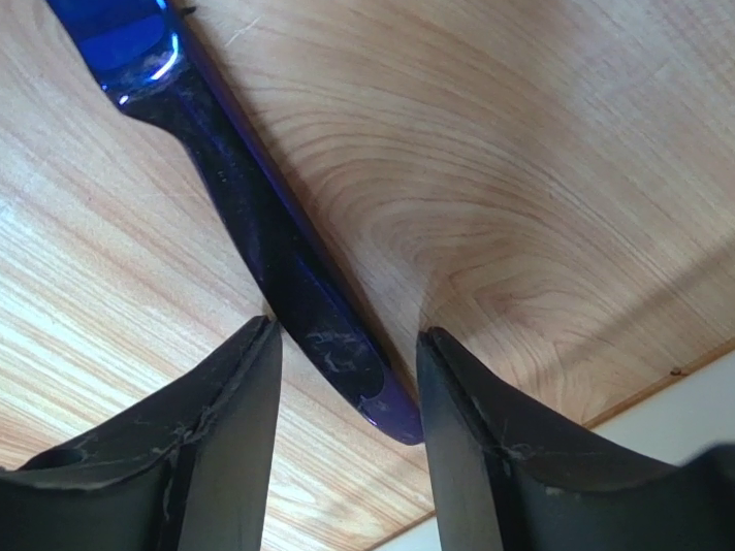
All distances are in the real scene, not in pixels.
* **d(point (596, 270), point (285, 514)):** 122 mm
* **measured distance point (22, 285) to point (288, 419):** 72 mm
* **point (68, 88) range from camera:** 119 mm
